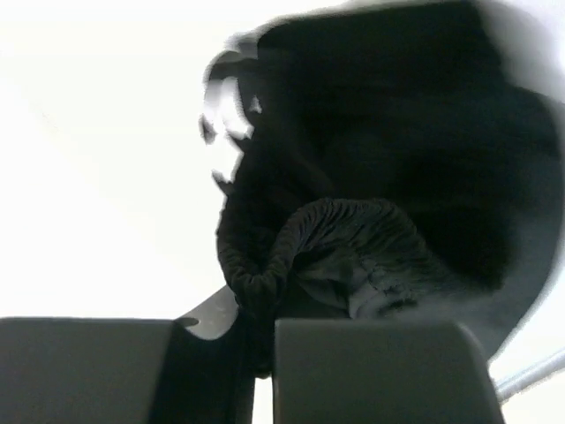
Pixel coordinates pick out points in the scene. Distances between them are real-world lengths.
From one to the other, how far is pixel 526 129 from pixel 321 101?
9.8 centimetres

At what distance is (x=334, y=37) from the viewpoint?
0.162 meters

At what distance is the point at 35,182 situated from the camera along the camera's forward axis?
0.296 m

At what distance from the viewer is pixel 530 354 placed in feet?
0.933

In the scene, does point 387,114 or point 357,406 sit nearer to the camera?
point 357,406

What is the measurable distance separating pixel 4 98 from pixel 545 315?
41.6cm

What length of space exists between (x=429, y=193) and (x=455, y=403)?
177 millimetres

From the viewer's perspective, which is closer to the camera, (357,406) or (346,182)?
(357,406)

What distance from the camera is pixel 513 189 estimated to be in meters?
0.179

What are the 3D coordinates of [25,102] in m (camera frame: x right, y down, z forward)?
(-0.195, -0.087, 0.259)

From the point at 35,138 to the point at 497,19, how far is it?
0.317 meters

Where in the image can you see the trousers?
[352,238]

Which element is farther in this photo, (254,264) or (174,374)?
(254,264)

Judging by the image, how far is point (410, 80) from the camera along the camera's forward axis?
0.531 ft

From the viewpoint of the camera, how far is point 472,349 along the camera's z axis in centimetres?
3.2

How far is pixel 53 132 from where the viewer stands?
0.287m

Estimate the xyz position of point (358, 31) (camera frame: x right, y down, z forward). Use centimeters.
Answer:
(3.5, -8.5, 15.6)

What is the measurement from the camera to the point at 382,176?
19.1cm
